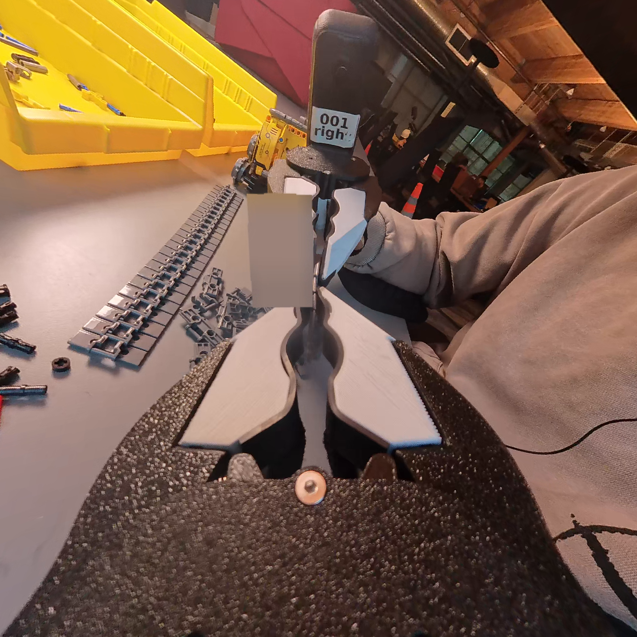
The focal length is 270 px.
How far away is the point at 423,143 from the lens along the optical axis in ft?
3.864

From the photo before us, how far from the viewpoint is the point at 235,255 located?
0.291m

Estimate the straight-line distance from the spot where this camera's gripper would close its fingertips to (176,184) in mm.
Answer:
278

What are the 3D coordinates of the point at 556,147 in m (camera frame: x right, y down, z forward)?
(4.358, -3.127, 4.886)

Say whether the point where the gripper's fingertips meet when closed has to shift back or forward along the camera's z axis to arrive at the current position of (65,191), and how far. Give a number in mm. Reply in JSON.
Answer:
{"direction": "forward", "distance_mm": 72}

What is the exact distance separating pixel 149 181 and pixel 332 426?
34.3cm

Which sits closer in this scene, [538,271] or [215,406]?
[215,406]

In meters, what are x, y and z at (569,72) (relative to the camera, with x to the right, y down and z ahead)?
(3.663, -3.600, 3.905)

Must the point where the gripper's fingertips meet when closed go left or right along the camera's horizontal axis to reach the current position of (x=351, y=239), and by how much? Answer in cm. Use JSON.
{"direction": "right", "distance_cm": 2.2}

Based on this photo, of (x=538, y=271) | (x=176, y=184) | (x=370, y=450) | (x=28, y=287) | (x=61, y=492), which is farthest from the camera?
(x=176, y=184)

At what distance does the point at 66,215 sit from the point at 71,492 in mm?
203

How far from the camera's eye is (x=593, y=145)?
447.1cm

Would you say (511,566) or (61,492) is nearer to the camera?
(511,566)

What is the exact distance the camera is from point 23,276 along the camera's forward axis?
0.166 meters

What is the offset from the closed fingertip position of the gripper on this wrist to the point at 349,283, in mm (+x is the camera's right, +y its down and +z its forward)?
(43, -34, 219)

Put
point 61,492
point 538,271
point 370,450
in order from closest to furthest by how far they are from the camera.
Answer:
point 370,450, point 61,492, point 538,271

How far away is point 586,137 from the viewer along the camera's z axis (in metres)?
4.602

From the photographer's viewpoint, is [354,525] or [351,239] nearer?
[354,525]

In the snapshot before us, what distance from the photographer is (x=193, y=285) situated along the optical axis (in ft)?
0.769

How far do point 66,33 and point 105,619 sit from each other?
54.0cm

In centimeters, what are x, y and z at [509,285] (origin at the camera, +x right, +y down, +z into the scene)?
(21.9, -3.8, 30.7)

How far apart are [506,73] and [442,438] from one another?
712.9 centimetres

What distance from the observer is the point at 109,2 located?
29.5 cm

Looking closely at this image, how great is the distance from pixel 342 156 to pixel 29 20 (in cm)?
42.9

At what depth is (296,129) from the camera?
0.359m

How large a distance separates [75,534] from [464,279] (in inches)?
17.15

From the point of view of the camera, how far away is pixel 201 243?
26.2cm
